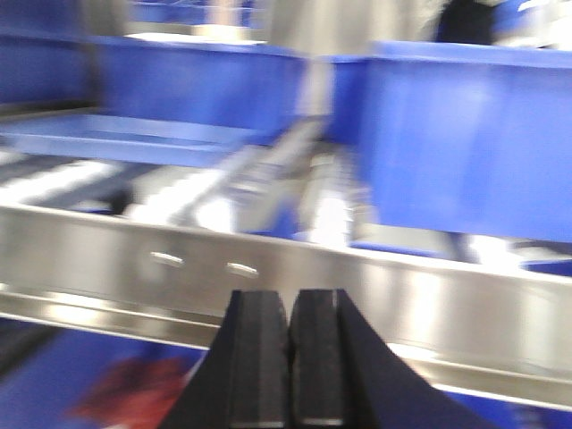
greater camera distance (the spot at pixel x=248, y=252, the spot at pixel x=390, y=152): The spot at pixel x=390, y=152.
greater camera distance (the spot at pixel x=500, y=52, the spot at pixel x=116, y=45): The spot at pixel x=116, y=45.
distance from camera to the spot at pixel x=537, y=311: 30.2 cm.
true distance the spot at pixel x=390, y=152 to the spot at pixel x=526, y=323: 17.4 cm.
the spot at pixel x=526, y=323 distance to camera: 30.5 cm.
the spot at pixel x=535, y=301 depth from viewpoint: 30.1 cm.
